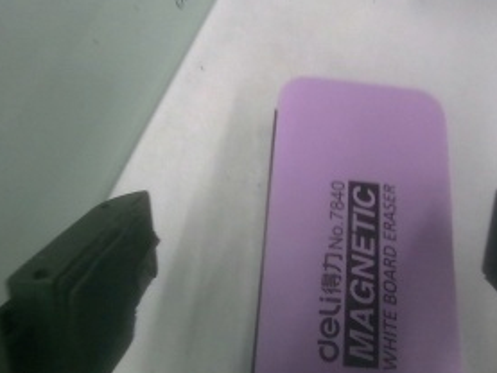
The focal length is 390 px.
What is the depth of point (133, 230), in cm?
7.9
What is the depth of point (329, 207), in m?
0.104
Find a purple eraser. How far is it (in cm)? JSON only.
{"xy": [356, 341], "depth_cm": 9.4}
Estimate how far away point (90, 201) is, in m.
0.121
